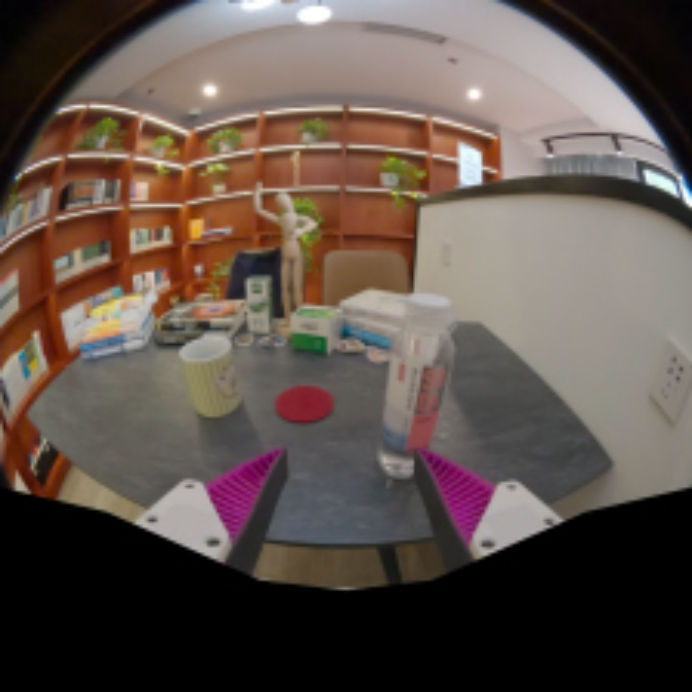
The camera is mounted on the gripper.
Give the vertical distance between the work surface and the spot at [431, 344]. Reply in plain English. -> Measured up from the work surface, the spot at [431, 344] is at 162 mm.
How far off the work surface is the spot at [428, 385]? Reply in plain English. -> Measured up from the work surface, the spot at [428, 385] is at 128 mm.
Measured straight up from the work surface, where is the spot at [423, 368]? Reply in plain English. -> Relative to the work surface, the height of the spot at [423, 368] is 143 mm.
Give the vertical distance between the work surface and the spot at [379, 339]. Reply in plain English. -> Measured up from the work surface, the spot at [379, 339] is at 18 mm.
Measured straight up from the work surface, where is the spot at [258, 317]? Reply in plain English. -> Relative to the work surface, the height of the spot at [258, 317] is 40 mm.
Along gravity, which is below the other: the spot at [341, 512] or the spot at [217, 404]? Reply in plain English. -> The one that's lower is the spot at [341, 512].
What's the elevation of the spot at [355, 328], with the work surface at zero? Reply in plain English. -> Measured up from the work surface, the spot at [355, 328] is at 26 mm.
